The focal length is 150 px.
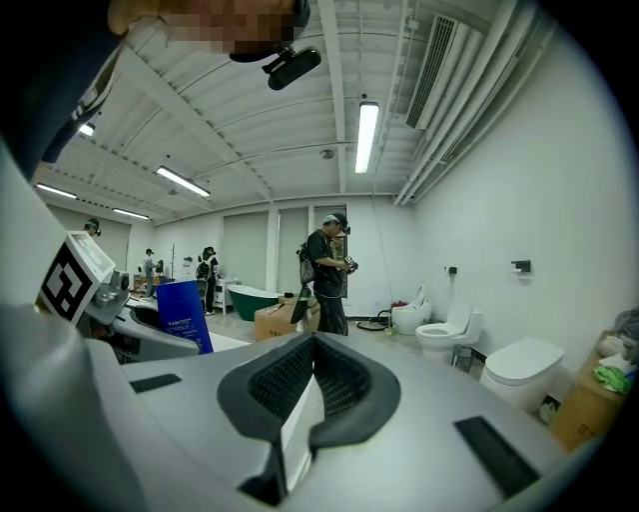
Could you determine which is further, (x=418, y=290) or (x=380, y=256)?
(x=380, y=256)

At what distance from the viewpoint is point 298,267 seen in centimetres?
332.5

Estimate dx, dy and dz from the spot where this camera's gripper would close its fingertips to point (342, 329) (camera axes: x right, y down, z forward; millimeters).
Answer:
(250, 607, 1237)

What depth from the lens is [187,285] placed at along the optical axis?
13.8 centimetres

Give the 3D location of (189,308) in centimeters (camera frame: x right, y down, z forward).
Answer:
(-14.4, 5.5, 13.5)

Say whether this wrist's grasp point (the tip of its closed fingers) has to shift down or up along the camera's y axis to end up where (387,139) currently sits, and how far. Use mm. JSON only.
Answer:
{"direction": "up", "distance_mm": 1728}

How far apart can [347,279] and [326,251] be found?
1788mm

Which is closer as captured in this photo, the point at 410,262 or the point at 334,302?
the point at 334,302

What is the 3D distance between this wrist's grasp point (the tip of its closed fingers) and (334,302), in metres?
1.330

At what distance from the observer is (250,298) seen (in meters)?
2.633

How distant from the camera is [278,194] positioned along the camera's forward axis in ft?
10.542

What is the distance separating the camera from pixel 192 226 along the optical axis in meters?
3.709

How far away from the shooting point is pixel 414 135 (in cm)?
149.3

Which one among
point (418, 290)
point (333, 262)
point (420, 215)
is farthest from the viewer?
point (420, 215)

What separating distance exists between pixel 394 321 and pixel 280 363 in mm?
2665

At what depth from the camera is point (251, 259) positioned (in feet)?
11.325

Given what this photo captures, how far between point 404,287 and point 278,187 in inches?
133.31

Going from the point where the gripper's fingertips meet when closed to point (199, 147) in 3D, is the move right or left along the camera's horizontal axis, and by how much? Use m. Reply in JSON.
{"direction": "left", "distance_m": 1.820}

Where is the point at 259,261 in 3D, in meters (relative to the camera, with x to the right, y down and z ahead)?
(-1.364, 0.044, 3.408)

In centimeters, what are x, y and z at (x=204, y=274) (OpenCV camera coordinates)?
(-249.1, 32.6, 287.0)

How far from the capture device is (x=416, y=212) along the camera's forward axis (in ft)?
9.128

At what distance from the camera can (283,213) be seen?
3.521 metres

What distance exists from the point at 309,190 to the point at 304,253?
219.6 cm

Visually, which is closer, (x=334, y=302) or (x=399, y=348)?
(x=334, y=302)

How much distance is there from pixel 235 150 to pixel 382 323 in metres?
3.874

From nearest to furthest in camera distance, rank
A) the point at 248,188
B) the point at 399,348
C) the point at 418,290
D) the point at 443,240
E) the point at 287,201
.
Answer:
the point at 399,348 → the point at 443,240 → the point at 418,290 → the point at 248,188 → the point at 287,201

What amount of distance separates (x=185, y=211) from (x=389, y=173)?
18.108 feet
